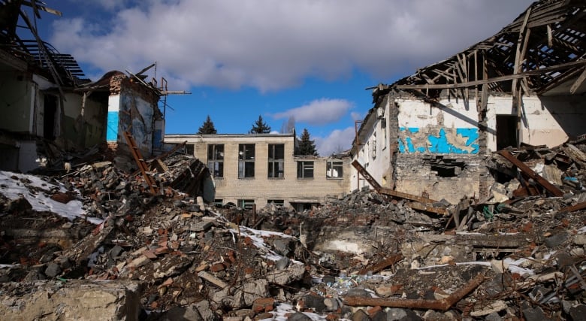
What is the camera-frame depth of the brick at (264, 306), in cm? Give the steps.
Opposite edges: (252, 306), (274, 304)
Physical size parallel to the image plane ~ 38.9 cm
Apparent size = sqrt((274 - 252)**2 + (306 - 304)**2) = 22 px
Focal length ~ 390 px
Depth = focal length * physical size / apparent size = 390 * 38.9 / 22 = 689.6 cm
